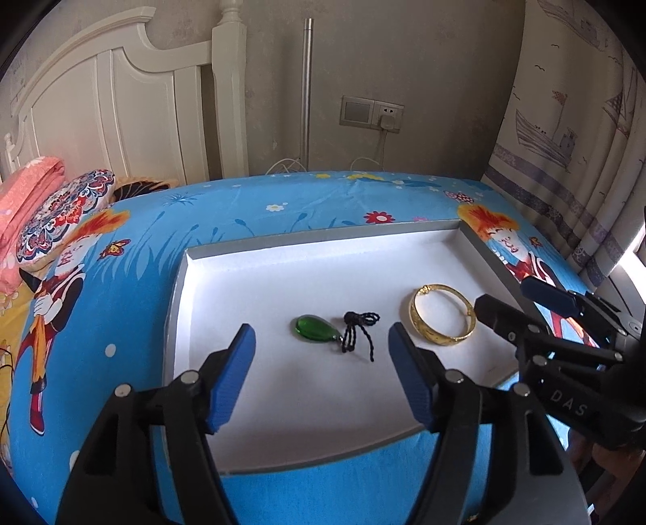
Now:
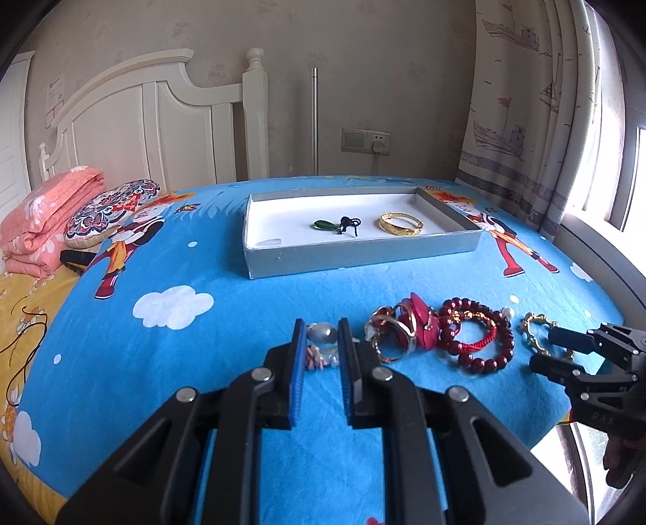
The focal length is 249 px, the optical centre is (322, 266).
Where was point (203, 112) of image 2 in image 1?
[164, 79]
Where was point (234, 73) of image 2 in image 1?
[204, 28]
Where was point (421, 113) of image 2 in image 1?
[444, 86]
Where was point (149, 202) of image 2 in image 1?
[81, 226]
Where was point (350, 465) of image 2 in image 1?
out of view
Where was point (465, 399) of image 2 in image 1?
on the gripper
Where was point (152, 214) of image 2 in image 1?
[75, 259]
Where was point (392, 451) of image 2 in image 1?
on the gripper
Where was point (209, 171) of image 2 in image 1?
[173, 150]
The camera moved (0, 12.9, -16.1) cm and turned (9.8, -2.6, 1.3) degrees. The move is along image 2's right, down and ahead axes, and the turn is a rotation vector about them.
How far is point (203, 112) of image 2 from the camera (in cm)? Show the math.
Same point in image 1: (164, 79)
Lens distortion: too large to triangulate
Depth ≈ 69.7 cm
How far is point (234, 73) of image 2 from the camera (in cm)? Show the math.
Same point in image 1: (204, 28)
Lens distortion: too large to triangulate
Depth ≈ 66.0 cm
